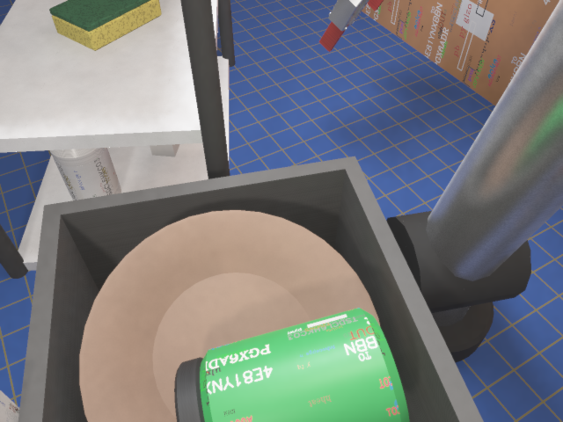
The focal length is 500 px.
<question>Out of the spot at (300, 152) and the spot at (91, 335), which one is the farther away?</question>
<answer>the spot at (300, 152)</answer>
<question>Out of the plate @ (202, 304) and the spot at (315, 353), which one is the farther away?</question>
<answer>the plate @ (202, 304)</answer>
<question>Out of the spot at (161, 121) and the spot at (179, 237), which one is the farther away?</question>
<answer>the spot at (161, 121)</answer>
<question>Out of the spot at (307, 274) and the spot at (291, 83), which one is the farther away?</question>
<answer>the spot at (291, 83)</answer>
<question>Determine the distance from the spot at (161, 121) to the plate @ (202, 304). Give it in centimetres.</question>
<answer>17 centimetres</answer>
